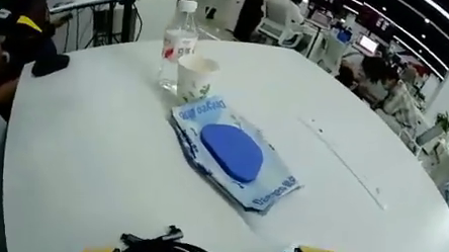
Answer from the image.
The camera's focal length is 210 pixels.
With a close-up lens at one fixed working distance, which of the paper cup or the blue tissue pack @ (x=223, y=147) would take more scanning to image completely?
The blue tissue pack.

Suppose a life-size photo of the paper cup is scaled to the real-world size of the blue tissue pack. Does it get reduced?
No.

